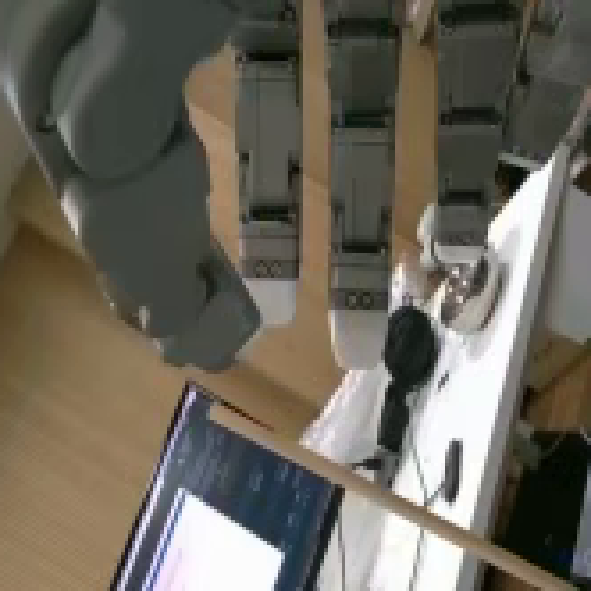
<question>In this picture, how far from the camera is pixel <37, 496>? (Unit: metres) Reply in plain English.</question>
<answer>It's roughly 2.41 m from the lens.</answer>
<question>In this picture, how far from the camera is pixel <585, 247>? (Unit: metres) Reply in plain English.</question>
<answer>It's roughly 0.61 m from the lens.</answer>
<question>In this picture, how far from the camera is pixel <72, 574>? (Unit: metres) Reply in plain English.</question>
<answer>It's roughly 2.34 m from the lens.</answer>
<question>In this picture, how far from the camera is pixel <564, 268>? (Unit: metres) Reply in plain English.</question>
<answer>It's roughly 0.61 m from the lens.</answer>
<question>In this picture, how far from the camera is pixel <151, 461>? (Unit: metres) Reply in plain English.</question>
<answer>It's roughly 2.46 m from the lens.</answer>
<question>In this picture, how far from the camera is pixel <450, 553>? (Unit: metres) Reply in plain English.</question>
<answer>It's roughly 0.53 m from the lens.</answer>
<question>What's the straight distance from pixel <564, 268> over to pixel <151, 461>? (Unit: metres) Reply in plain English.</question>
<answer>Around 2.23 m, point to point.</answer>
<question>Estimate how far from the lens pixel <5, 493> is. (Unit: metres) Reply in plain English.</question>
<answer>It's 2.41 m away.</answer>
